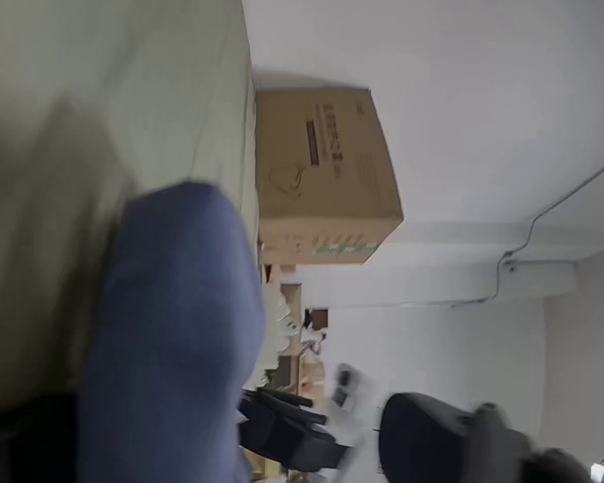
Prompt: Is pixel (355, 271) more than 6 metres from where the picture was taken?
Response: No

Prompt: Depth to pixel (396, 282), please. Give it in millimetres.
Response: 3198 millimetres

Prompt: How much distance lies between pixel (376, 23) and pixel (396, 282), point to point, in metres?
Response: 2.748 metres

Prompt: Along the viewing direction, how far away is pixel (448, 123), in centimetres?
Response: 133.3 centimetres

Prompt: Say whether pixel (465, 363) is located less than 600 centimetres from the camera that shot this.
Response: Yes

